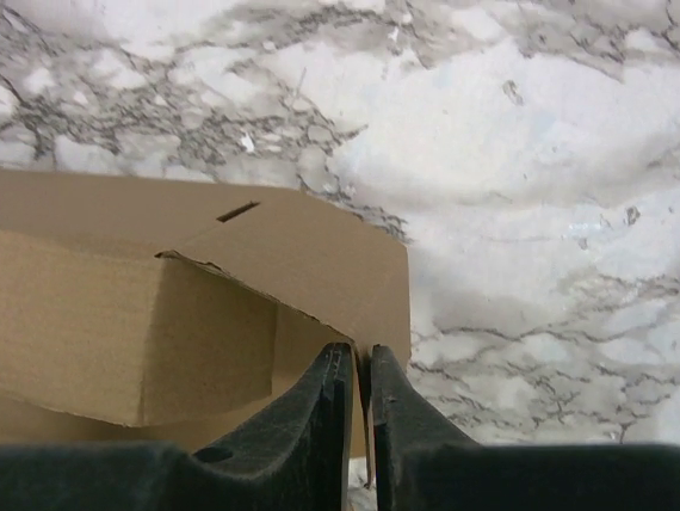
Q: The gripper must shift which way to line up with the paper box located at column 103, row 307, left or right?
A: Left, that's it.
